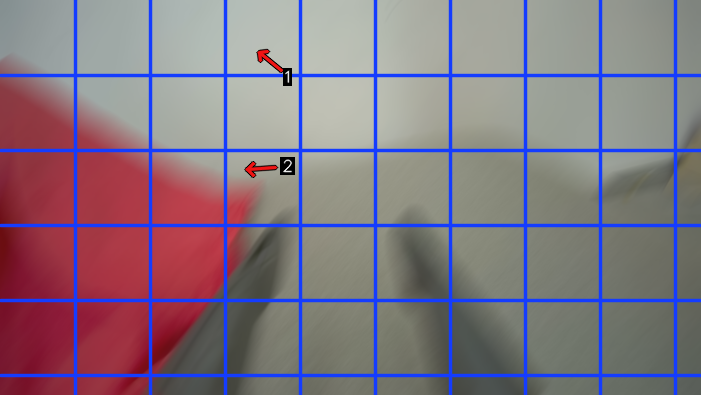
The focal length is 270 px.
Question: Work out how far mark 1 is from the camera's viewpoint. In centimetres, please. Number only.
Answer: 46.7

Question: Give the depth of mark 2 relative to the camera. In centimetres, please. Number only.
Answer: 56.8

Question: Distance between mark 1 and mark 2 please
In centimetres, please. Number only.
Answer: 22.3

